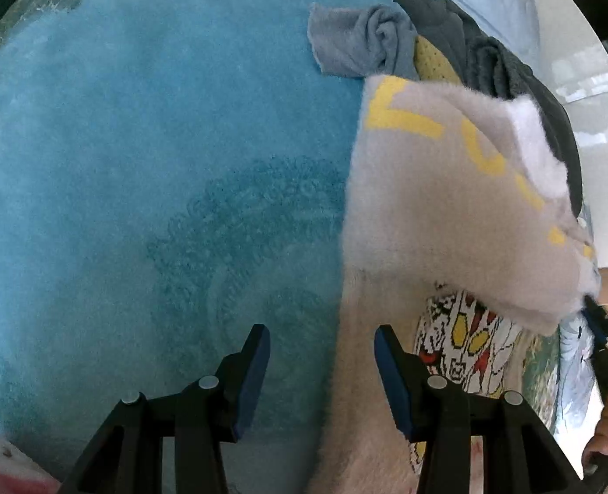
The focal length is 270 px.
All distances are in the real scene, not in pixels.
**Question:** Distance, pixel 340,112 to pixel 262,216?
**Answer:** 10.5 cm or so.

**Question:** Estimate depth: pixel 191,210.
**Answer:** About 14.1 cm.

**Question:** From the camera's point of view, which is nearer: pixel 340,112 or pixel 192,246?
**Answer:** Pixel 192,246 is closer.

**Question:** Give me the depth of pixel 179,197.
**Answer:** About 13.7 cm from the camera.

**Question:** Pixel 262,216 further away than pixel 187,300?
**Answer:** Yep.

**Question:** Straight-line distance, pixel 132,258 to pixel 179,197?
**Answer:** I get 4.2 cm.

